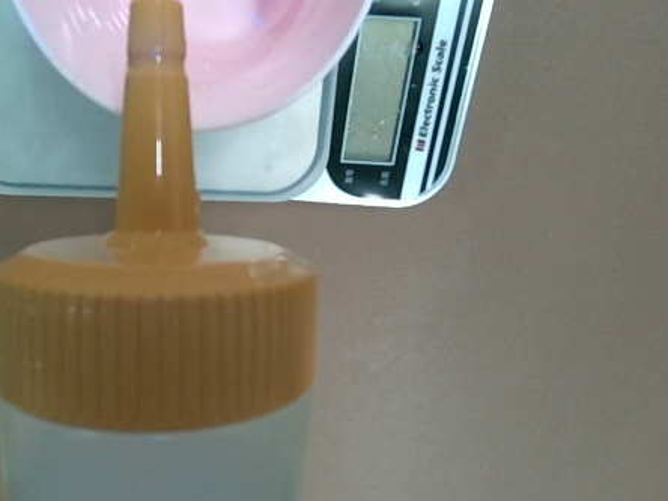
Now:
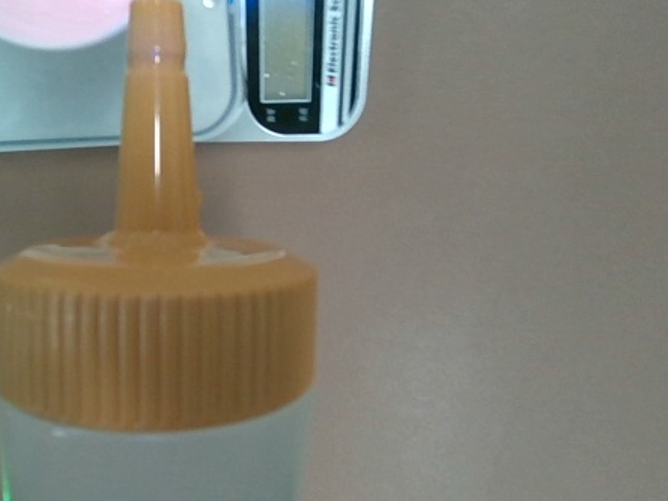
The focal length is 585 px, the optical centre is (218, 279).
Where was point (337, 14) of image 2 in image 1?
[438, 76]
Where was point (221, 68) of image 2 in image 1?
[309, 126]
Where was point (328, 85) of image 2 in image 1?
[417, 149]
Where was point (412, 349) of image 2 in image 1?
[453, 416]
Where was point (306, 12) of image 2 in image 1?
[403, 70]
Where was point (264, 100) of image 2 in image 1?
[344, 159]
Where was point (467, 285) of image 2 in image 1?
[520, 356]
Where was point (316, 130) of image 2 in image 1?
[396, 195]
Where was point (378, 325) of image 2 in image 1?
[421, 390]
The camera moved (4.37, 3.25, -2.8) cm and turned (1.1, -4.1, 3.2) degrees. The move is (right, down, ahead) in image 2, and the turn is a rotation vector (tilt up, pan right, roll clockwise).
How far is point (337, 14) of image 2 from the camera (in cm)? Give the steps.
Same point in image 1: (438, 76)
Lens distortion: small
Without the rotation = (438, 76) rotated by (-1.1, 4.1, -3.2) degrees = (474, 69)
Parallax in x = 474 - 337 = 137 px
Pixels from centre = 474 - 218 = 256 px
Depth = (focal length · move right - pixels from centre · move ahead) / parallax = (585 · 4.37 - 256 · (-2.8)) / 137 = (2556.45 - (-716.8)) / 137 = 3273.25 / 137 = 23.9 cm
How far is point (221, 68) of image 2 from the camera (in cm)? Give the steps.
Same point in image 1: (309, 126)
Lens distortion: small
Without the rotation = (309, 126) rotated by (-1.1, 4.1, -3.2) degrees = (343, 130)
Parallax in x = 343 - 221 = 122 px
Pixels from centre = 343 - 218 = 125 px
Depth = (focal length · move right - pixels from centre · move ahead) / parallax = (585 · 4.37 - 125 · (-2.8)) / 122 = (2556.45 - (-350)) / 122 = 2906.45 / 122 = 23.8 cm
